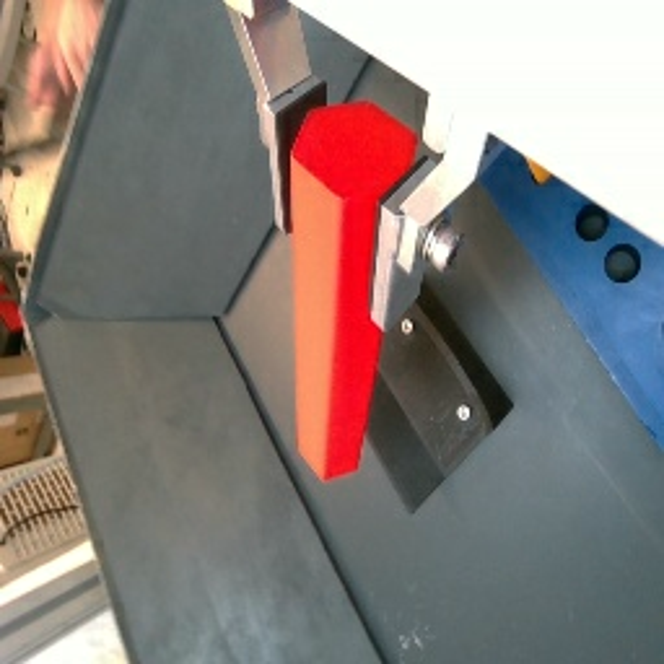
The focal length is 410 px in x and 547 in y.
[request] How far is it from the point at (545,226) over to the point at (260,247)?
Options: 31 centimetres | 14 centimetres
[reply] 31 centimetres
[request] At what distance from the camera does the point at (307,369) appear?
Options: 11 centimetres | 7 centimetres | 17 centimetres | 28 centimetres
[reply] 17 centimetres
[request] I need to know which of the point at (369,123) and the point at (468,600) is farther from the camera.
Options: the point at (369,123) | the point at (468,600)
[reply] the point at (468,600)
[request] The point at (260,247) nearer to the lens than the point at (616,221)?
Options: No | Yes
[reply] No
